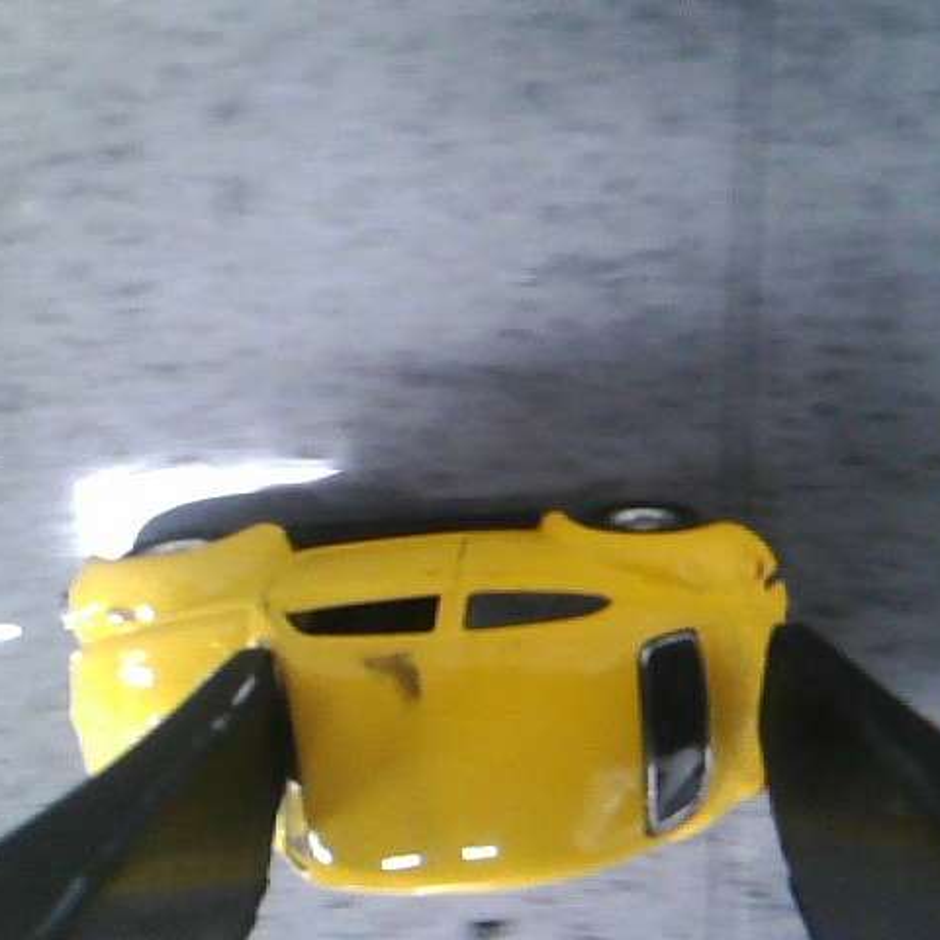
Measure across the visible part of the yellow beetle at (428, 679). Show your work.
Actual size ≈ 4.1 cm
Endpoints: (422, 533), (439, 889)
Size in pixels = sqrt((439 - 422)^2 + (889 - 533)^2) = 356 px
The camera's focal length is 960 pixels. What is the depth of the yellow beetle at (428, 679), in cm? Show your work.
Depth = focal length * actual size / size in pixels = 960 * 4.1 / 356 = 11.1 cm
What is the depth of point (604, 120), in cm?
13.7
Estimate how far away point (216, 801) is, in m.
0.090
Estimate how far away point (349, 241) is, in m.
0.141
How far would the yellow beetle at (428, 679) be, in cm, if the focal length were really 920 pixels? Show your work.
Depth = focal length * actual size / size in pixels = 920 * 4.1 / 356 = 10.6 cm
